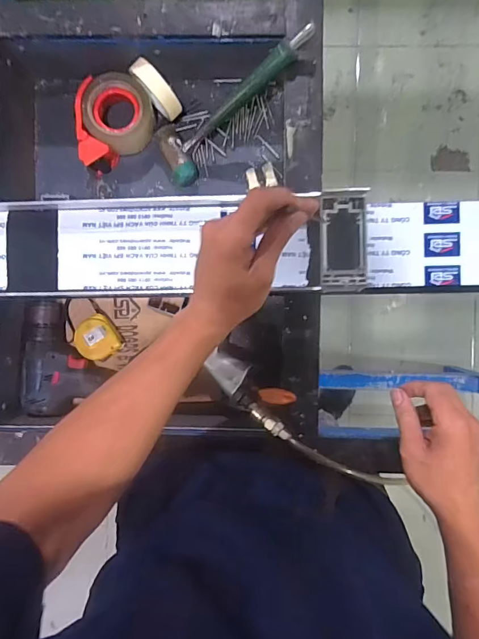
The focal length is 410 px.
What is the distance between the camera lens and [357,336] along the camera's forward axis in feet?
4.437

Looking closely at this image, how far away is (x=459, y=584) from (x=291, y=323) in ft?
1.076

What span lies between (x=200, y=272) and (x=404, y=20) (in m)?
1.520

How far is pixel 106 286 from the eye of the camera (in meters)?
0.512

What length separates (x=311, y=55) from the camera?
549 millimetres

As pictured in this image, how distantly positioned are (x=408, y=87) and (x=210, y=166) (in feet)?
3.451

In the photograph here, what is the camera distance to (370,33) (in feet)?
4.491

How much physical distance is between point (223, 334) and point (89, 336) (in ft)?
1.144

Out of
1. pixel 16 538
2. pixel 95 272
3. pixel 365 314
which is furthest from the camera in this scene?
pixel 365 314

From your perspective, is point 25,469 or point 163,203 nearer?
point 25,469

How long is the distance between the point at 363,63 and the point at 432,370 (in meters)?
1.054

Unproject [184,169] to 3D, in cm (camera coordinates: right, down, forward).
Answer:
(-8.7, -23.9, 64.9)

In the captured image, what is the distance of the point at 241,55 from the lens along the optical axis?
0.671 metres

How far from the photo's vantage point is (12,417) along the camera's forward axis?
2.022 ft

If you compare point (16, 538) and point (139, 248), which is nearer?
point (16, 538)

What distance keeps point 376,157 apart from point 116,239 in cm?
111.9

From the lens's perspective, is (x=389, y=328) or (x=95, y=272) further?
(x=389, y=328)

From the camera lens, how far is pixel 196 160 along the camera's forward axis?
0.676 m

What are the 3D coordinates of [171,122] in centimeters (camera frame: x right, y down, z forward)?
(-11.3, -32.5, 67.1)

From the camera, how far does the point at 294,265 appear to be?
50.6 cm

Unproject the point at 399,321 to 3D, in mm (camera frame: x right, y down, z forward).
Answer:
(534, 7, 1353)

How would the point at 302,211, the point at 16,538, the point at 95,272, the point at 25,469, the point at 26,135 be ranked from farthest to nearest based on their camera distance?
the point at 26,135 → the point at 95,272 → the point at 302,211 → the point at 25,469 → the point at 16,538

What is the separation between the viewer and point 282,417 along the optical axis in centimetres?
56.1
